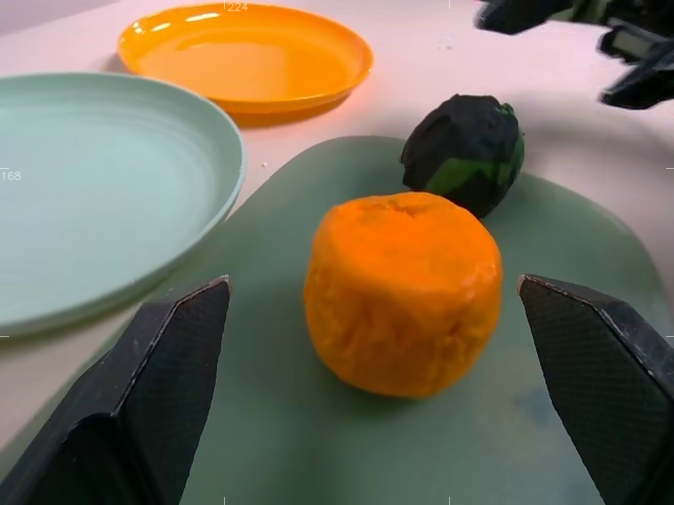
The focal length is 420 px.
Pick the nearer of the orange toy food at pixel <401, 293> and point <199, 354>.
point <199, 354>
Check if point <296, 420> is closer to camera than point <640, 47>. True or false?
true
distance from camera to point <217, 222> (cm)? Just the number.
17.7
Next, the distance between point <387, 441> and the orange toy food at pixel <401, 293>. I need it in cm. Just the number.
5.8
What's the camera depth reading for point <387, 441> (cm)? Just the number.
13.8
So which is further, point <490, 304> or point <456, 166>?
point <456, 166>
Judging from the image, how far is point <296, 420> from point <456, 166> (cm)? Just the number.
12.8
